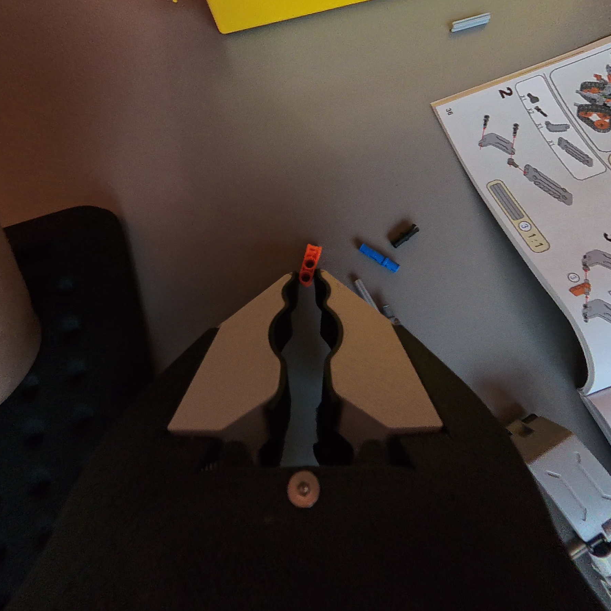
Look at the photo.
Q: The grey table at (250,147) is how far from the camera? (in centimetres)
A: 16.7cm
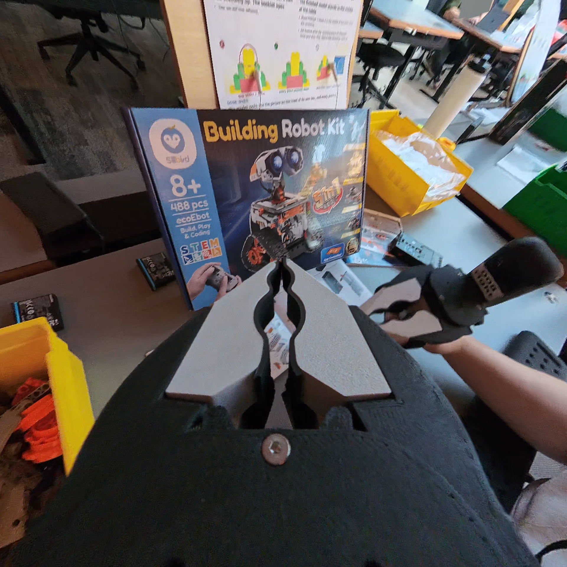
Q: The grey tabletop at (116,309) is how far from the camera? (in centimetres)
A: 32.7cm
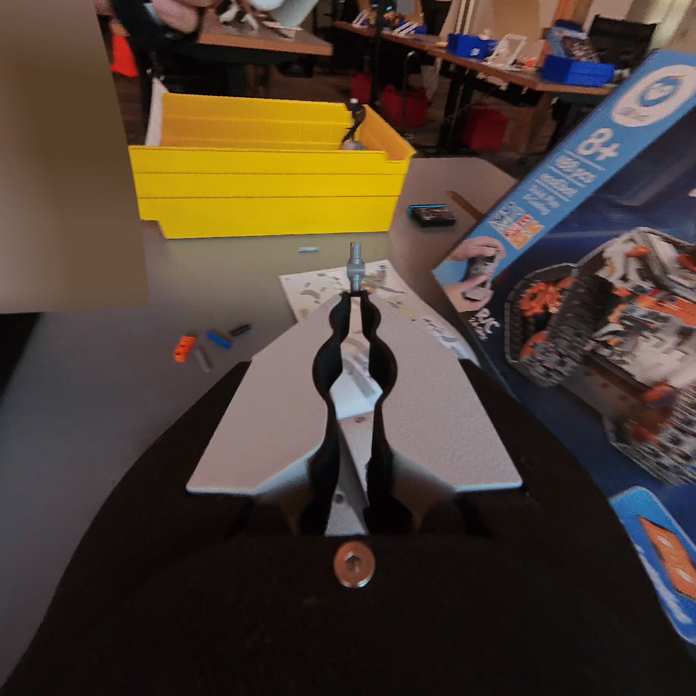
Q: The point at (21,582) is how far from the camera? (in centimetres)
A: 17.8cm
